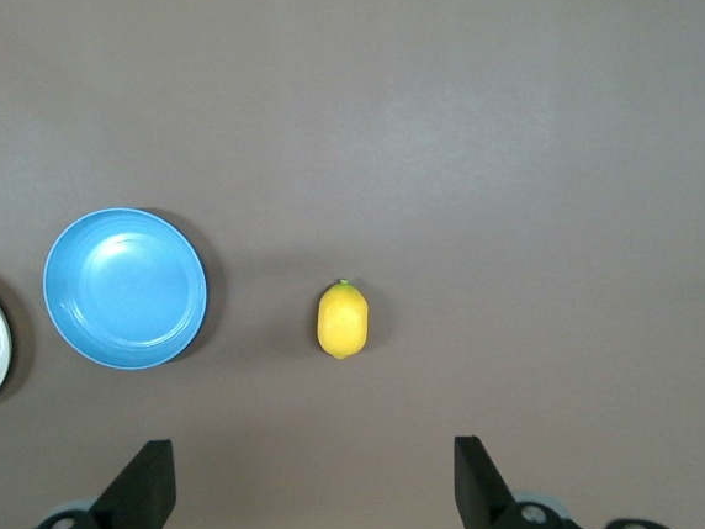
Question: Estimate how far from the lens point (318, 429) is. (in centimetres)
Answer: 62

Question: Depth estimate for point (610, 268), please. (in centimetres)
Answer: 58

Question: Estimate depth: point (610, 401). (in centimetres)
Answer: 61

